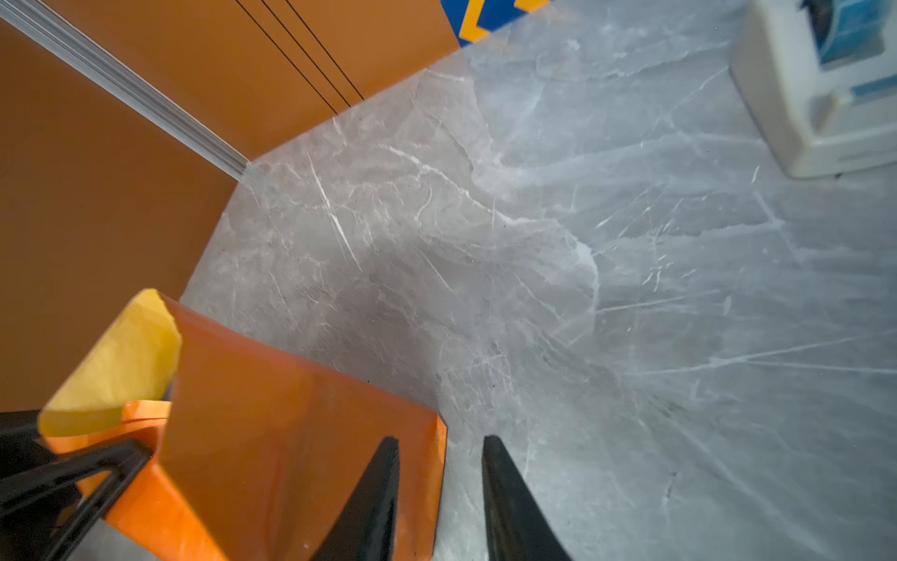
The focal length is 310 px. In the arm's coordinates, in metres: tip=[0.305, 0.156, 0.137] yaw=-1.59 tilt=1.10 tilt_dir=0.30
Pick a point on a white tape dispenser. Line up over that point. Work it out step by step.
White tape dispenser: at (789, 90)
Where the gripper would land: (551, 467)
Error right in the picture ≈ 0.169 m
Error up in the picture ≈ 0.169 m
Picture right, in the arm's axes = (cos(yaw), sin(yaw)) = (cos(-1.59), sin(-1.59)) = (-0.019, -1.000)
Picture up, in the arm's axes = (-sin(yaw), cos(yaw)) = (1.000, -0.019)
Move = error right × picture right + error up × picture up = 0.169 × (-0.019, -1.000) + 0.169 × (1.000, -0.019) = (0.166, -0.172) m
Target = tip + move = (0.305, 0.156) + (0.166, -0.172) = (0.471, -0.016) m
Length of the move = √(0.166² + (-0.172)²) = 0.239 m
Lined up before the move (within 0.02 m)? 0.239 ≥ 0.02, so no
